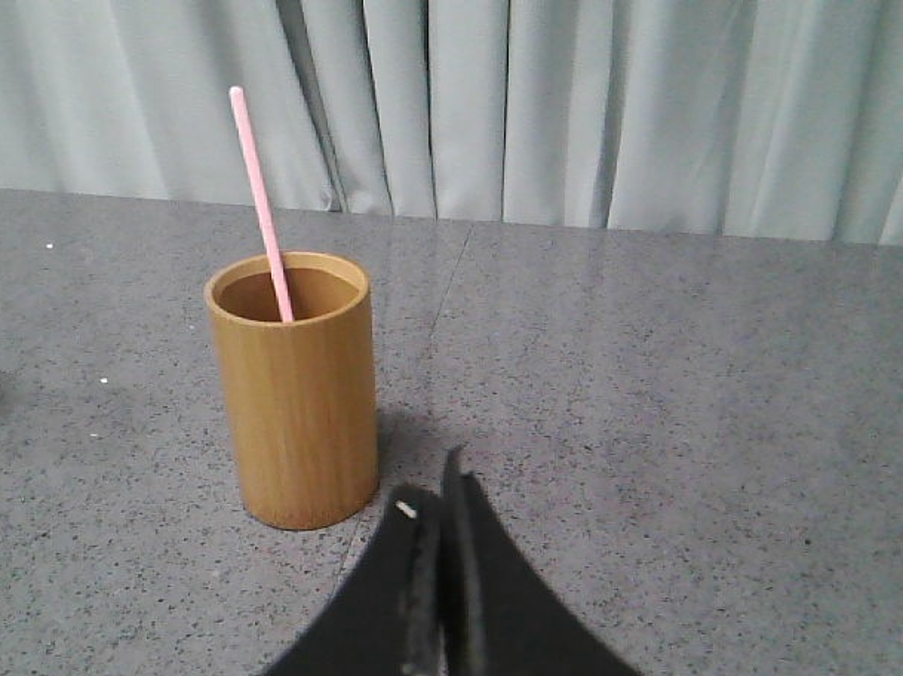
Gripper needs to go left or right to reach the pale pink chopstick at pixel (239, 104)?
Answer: left
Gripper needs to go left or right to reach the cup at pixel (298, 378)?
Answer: left
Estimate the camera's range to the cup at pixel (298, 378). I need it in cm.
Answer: 34.6cm
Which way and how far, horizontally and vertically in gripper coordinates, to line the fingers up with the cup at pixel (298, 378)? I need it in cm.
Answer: left: 6.4cm / down: 6.8cm
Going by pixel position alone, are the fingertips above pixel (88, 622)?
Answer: yes
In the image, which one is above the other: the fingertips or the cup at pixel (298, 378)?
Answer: the cup at pixel (298, 378)
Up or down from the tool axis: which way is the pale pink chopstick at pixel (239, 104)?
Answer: up
